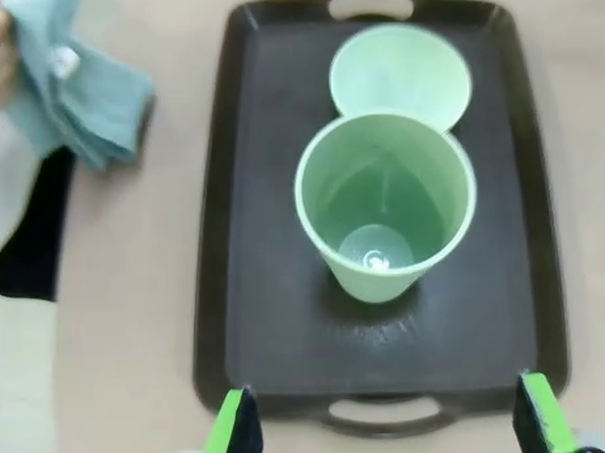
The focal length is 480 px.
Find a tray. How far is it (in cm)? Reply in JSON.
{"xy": [280, 330], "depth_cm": 36.6}
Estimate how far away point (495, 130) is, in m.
0.42
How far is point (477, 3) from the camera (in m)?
0.44
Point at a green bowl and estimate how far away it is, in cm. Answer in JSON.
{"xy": [400, 68], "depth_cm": 39.0}
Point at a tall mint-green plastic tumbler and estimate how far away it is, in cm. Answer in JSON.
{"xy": [385, 186], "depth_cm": 31.5}
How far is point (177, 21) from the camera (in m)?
0.46
